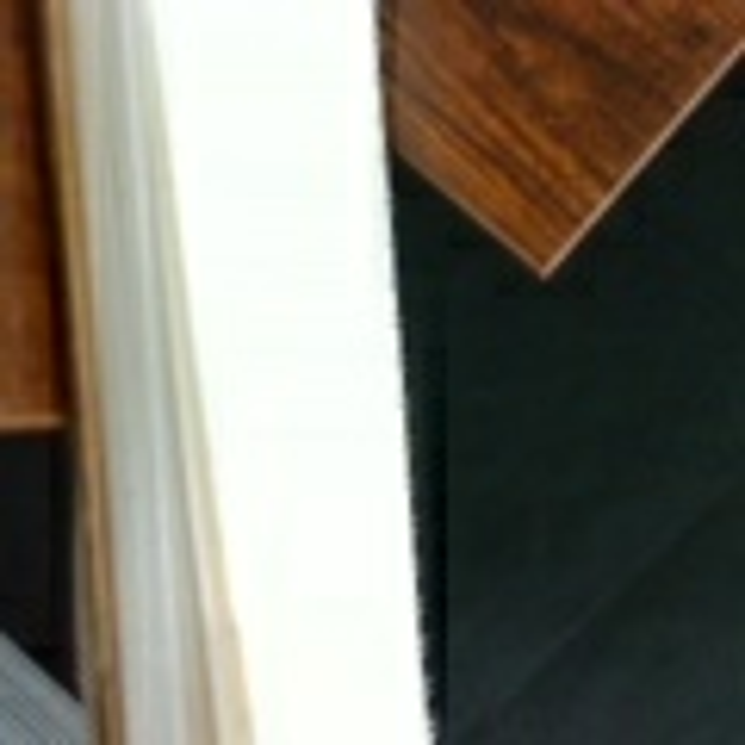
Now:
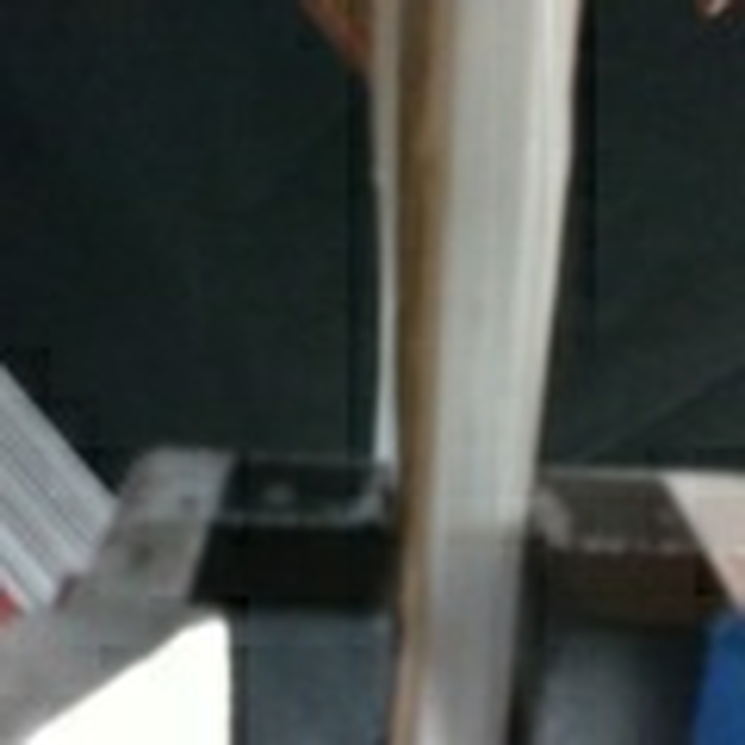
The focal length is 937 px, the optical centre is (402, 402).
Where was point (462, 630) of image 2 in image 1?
out of view
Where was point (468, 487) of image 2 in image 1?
out of view
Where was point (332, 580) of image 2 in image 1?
out of view
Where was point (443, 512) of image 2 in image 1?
out of view
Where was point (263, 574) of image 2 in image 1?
out of view
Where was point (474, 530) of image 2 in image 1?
out of view
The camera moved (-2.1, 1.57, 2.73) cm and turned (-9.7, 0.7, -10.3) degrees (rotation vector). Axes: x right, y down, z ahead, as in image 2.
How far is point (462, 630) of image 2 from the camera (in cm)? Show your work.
Match in image 1: out of view, so can't triangulate
Depth ≈ 6.6 cm
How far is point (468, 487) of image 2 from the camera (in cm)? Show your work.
Match in image 1: out of view, so can't triangulate
Depth ≈ 6.2 cm
